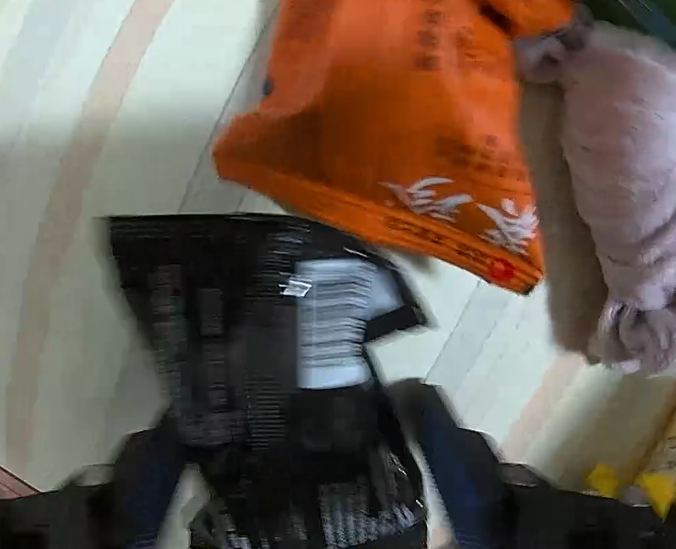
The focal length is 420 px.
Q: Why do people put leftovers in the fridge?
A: The cold slows the growth of germs, so the food stays safe to eat for longer.
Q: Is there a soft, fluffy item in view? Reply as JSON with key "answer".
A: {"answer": "yes"}
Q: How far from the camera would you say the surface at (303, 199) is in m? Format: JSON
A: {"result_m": 0.075}
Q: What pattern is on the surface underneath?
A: pale stripes
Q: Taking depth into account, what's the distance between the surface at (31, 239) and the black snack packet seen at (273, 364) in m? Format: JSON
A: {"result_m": 0.069}
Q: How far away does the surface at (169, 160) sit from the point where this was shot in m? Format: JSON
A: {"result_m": 0.087}
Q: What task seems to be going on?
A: picking up a packet
